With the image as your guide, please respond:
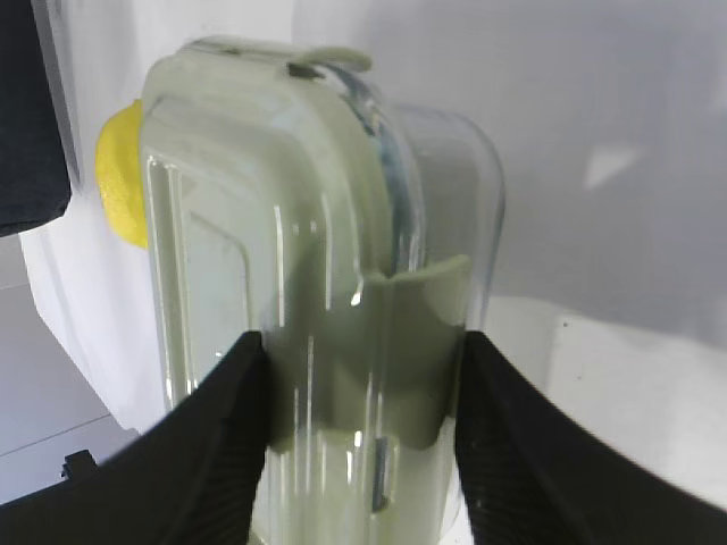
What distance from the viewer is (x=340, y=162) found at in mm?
91

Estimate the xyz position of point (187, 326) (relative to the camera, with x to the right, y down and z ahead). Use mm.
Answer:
(-51, 21, 159)

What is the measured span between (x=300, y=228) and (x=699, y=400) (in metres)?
0.088

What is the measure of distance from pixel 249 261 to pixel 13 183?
0.339 meters

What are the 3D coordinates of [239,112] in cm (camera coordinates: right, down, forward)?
(-2.5, -2.8, 11.1)

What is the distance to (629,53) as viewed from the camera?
11.0 cm

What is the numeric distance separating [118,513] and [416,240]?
0.059 metres

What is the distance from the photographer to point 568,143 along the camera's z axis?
0.124 meters

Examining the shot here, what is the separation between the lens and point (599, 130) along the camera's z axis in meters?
0.118

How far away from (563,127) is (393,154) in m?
0.050

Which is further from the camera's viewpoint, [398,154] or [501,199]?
[501,199]

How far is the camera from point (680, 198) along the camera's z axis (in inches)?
4.28

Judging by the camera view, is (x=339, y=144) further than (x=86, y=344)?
No

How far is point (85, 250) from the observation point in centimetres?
51.8

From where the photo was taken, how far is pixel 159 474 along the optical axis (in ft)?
0.227

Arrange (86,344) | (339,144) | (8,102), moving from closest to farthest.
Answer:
(339,144)
(8,102)
(86,344)

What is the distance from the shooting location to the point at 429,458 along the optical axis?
110 millimetres

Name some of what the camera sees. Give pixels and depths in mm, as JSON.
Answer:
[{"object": "lemon", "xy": [117, 186], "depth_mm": 248}, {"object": "box", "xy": [360, 353], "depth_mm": 96}]
